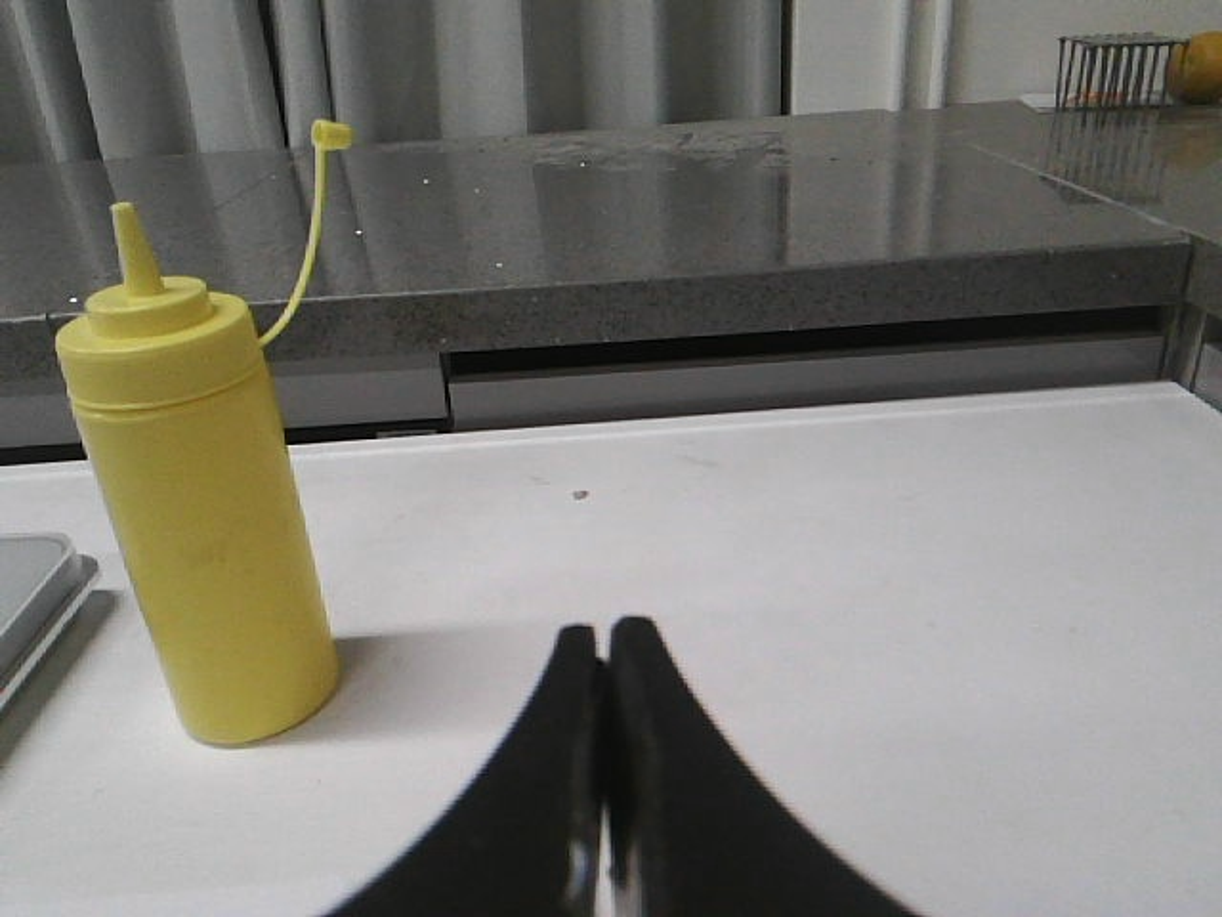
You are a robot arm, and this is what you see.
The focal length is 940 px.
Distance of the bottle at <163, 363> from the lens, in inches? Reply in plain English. Looking through the camera, the bottle at <163, 363> is about 11.8 inches away.
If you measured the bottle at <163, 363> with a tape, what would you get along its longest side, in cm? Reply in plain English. From one end to the other, the bottle at <163, 363> is roughly 20.1 centimeters.
